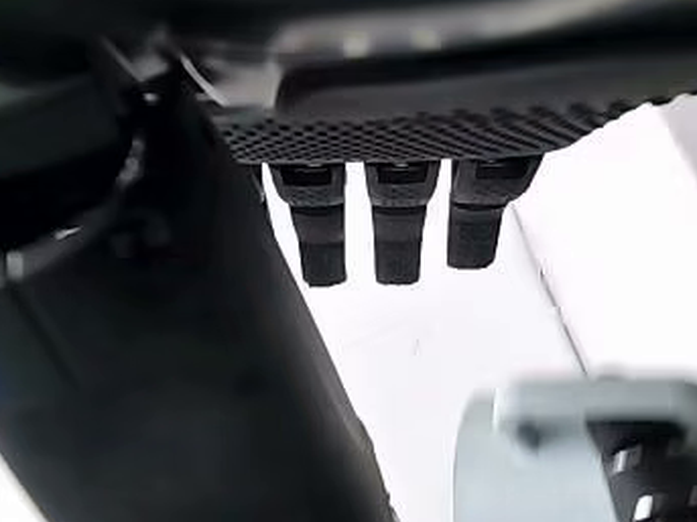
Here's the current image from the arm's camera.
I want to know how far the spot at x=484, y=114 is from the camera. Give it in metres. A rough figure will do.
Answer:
Close to 0.07 m.
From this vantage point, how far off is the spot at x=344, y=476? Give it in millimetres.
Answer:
Roughly 64 mm from the viewpoint.
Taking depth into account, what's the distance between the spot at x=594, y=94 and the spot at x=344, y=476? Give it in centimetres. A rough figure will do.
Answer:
That's roughly 4 cm.
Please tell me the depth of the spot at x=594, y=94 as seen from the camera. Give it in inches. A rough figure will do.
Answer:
2 in.
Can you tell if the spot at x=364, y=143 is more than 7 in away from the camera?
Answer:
no
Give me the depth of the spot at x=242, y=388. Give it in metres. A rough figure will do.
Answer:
Close to 0.06 m.
